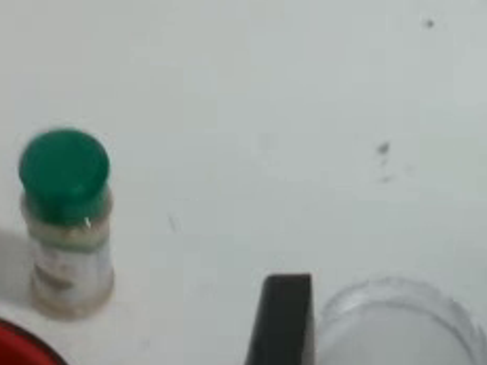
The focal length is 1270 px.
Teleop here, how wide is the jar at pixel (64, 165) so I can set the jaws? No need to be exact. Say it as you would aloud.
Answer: three centimetres
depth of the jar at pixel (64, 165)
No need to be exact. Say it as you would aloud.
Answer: fifty-two centimetres
